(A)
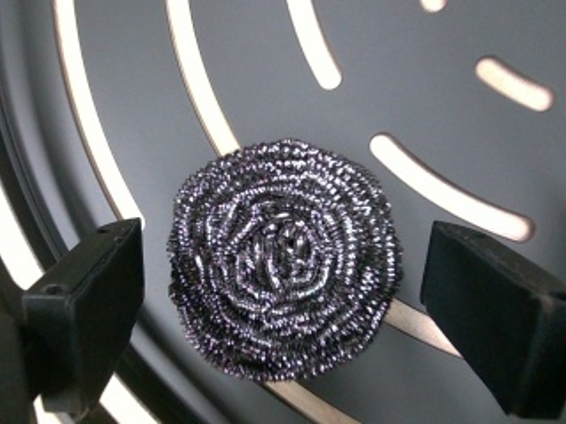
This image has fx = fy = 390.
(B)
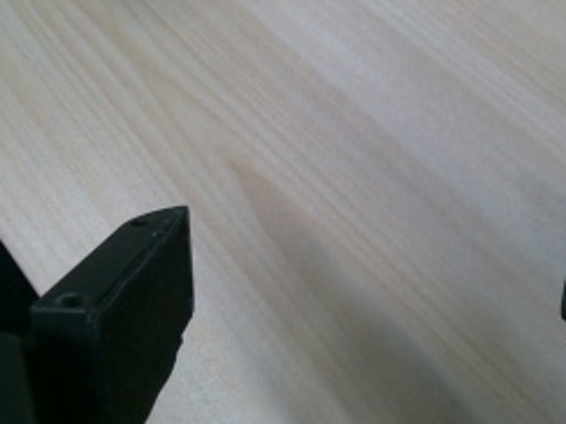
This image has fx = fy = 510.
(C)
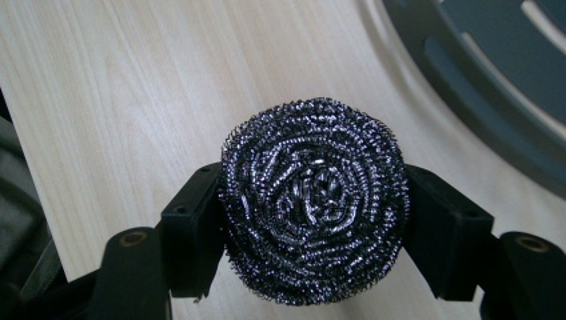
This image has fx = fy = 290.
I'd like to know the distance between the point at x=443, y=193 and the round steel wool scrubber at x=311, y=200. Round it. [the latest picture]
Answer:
Approximately 3 cm.
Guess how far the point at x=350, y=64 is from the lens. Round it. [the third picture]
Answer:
The depth is 17 cm.
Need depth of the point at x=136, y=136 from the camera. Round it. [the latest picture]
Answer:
Estimated at 17 cm.
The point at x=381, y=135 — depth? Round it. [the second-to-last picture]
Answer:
It's 15 cm away.
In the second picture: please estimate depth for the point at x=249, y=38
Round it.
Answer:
16 cm from the camera.
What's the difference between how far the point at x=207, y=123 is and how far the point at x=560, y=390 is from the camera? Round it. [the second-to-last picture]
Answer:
Roughly 4 cm farther from the camera.
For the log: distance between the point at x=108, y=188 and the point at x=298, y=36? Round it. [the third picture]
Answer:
Just about 14 cm.
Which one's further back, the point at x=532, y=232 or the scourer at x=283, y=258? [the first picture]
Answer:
Looks like the point at x=532, y=232.
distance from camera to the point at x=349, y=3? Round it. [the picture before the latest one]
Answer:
About 16 cm.
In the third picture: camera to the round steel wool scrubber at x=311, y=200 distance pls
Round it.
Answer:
Roughly 8 cm from the viewpoint.
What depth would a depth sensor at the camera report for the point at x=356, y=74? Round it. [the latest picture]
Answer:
It's about 17 cm away.
